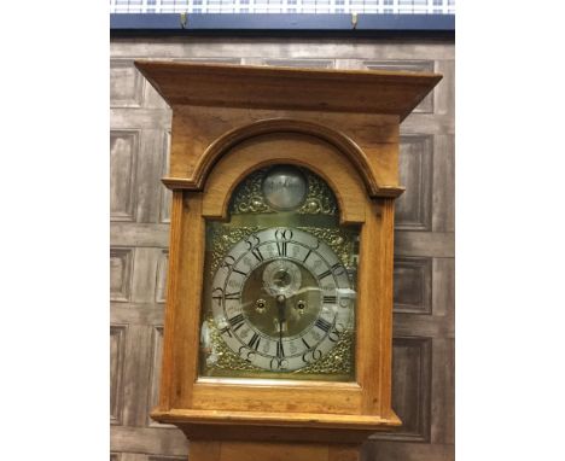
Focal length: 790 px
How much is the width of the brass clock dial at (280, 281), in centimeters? 29.6 cm
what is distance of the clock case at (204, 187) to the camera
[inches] 61.9 in
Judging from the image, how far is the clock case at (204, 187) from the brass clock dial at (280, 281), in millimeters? 242 mm
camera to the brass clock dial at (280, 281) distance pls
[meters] 1.591 m
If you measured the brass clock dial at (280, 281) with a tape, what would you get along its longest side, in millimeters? 422 mm
